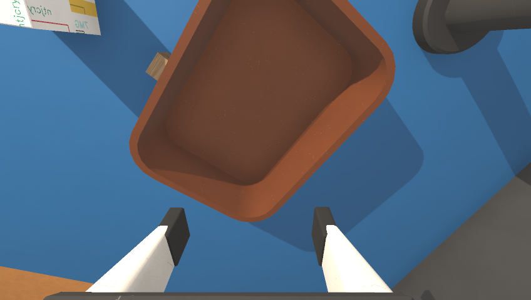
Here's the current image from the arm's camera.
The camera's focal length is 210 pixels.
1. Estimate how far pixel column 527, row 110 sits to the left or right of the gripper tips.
Right: 0.391 m.
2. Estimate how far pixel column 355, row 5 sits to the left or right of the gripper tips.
Right: 0.109 m.
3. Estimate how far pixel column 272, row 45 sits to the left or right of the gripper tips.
Right: 0.014 m.
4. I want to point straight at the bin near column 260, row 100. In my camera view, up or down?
Up.
